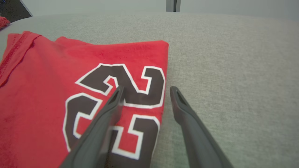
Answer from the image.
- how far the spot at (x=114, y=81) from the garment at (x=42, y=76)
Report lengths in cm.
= 8.0
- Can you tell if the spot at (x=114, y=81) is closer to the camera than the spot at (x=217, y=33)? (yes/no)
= yes
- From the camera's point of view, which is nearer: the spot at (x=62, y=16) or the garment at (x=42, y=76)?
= garment at (x=42, y=76)
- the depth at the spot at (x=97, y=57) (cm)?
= 13.4
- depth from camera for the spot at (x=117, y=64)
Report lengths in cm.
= 12.5
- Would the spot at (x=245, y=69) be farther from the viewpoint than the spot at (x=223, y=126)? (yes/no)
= yes
